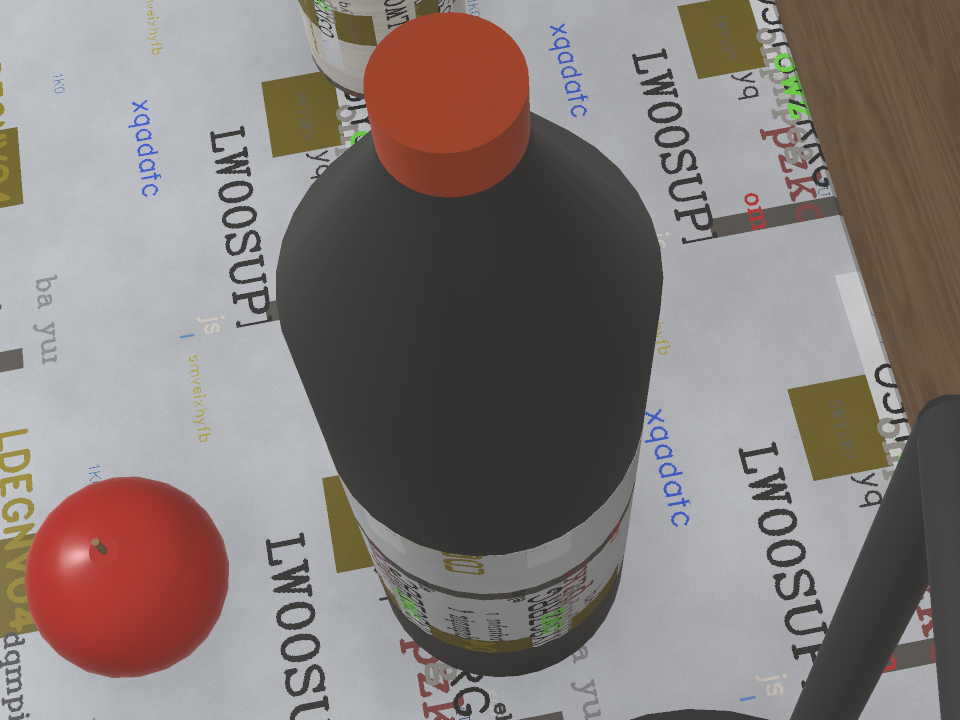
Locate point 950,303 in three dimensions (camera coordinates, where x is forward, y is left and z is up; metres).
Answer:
(1.280, -0.388, 0.047)

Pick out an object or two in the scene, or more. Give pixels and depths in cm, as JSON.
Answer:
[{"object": "bottle", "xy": [477, 348], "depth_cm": 31.6}]

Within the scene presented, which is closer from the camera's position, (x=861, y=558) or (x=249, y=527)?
(x=861, y=558)

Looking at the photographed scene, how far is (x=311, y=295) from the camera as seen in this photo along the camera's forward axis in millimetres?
333

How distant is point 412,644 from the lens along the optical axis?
0.554m

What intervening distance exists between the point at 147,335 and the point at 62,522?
0.364ft

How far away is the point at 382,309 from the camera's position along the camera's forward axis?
12.42 inches

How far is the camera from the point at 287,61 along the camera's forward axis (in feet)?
2.146

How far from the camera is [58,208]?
63.1 cm

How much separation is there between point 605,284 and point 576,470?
57 millimetres

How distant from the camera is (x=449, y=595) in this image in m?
0.449

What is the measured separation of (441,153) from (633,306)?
0.256 feet

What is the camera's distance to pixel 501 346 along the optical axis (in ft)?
1.038

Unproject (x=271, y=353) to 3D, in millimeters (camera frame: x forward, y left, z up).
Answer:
(601, 81, 3)

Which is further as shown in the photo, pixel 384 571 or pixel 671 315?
pixel 671 315

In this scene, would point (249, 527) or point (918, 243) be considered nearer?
point (249, 527)

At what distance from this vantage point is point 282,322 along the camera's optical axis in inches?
13.69

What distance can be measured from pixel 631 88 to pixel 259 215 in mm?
162
